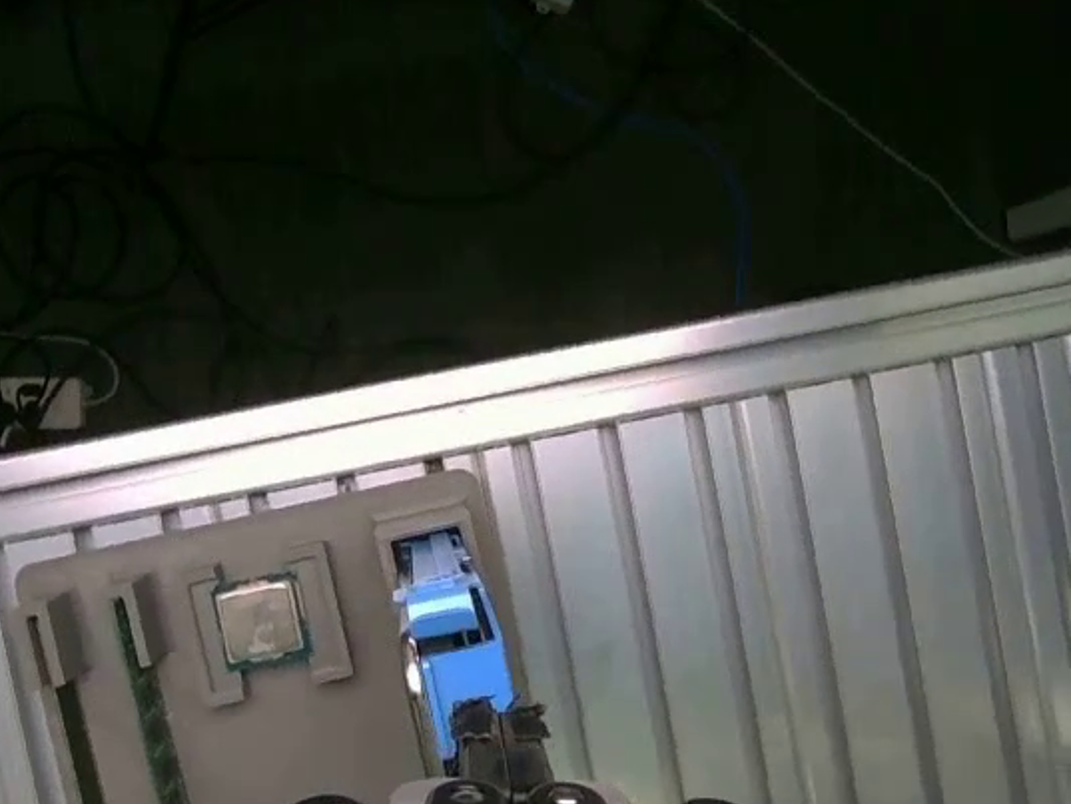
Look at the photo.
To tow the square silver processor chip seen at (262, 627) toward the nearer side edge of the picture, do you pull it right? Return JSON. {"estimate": "no"}
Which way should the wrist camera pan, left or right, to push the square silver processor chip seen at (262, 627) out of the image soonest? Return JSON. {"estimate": "right"}
